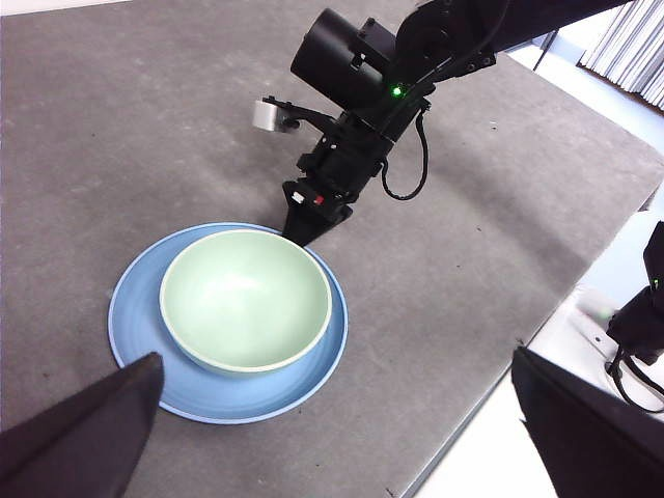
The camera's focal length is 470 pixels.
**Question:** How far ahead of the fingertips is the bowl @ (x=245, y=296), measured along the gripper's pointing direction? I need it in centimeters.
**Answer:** 29.6 centimeters.

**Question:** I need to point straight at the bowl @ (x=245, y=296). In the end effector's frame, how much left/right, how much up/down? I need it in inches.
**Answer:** Left by 3.5 inches, down by 5.0 inches.

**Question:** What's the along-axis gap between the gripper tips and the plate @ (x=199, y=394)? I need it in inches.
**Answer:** 8.2 inches.

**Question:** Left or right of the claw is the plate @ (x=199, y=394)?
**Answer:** Left.

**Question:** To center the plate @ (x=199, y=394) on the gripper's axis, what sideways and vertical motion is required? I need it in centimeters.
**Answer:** Left by 11.3 centimeters, down by 17.1 centimeters.

